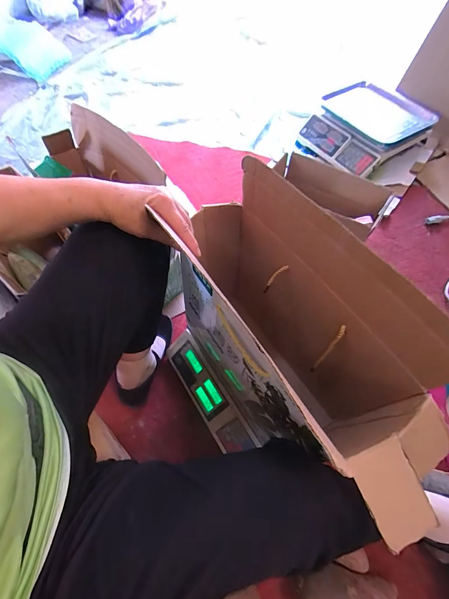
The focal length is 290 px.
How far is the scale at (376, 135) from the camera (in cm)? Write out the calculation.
Edge pixels: (322, 98), (412, 146)
True size: about 37.0 cm
Size in the image = sqrt((412 - 322)^2 + (146 - 98)^2) = 102 px
Depth = focal length * true size / size in the image = 290 * 37.0 / 102 = 105.2 cm
